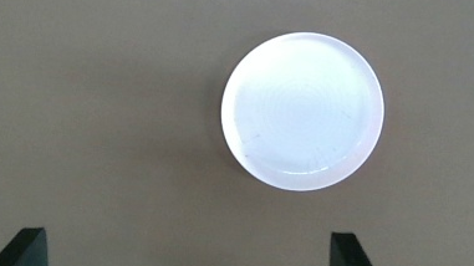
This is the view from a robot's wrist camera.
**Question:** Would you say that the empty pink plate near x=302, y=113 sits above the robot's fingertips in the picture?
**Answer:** Yes.

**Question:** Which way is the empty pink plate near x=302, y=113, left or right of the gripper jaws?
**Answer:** Easy: right.

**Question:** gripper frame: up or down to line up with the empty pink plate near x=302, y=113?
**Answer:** Shift down.

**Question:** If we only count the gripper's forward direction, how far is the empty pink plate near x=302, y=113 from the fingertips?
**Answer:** Estimated 399 mm.

